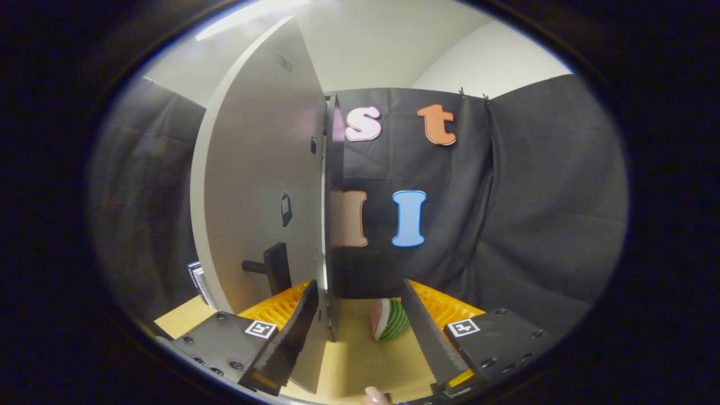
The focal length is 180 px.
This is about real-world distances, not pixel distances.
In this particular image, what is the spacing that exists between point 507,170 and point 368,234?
70.8cm

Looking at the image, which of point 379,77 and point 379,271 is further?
point 379,77

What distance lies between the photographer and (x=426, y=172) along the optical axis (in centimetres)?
75.8

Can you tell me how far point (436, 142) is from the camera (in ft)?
2.354

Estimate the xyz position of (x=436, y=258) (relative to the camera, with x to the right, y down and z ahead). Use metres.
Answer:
(0.343, 0.265, 0.806)

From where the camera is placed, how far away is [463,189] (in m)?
0.716

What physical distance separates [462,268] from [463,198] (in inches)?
16.33

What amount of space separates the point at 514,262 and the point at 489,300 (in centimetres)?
26.3

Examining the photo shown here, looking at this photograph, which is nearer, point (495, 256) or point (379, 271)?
point (495, 256)

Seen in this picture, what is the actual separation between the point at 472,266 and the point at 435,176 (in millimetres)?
548

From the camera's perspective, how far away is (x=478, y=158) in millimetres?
664

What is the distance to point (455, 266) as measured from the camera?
2.651 ft

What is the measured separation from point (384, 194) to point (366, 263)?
0.389 m

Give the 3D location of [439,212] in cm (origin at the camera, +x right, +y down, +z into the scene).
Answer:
(33.3, 1.2, 77.4)

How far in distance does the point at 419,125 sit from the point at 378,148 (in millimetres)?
227

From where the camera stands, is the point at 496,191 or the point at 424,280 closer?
the point at 496,191

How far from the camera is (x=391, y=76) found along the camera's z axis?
58.31 inches

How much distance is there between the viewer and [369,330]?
609mm

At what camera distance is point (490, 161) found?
0.664 metres

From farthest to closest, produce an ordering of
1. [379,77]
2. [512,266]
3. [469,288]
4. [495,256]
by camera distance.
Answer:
[379,77] > [469,288] > [495,256] > [512,266]

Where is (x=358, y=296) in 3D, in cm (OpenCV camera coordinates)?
(-3.3, 53.9, 89.8)

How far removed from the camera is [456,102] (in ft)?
2.166

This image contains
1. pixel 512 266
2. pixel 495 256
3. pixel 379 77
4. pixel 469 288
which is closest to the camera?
pixel 512 266
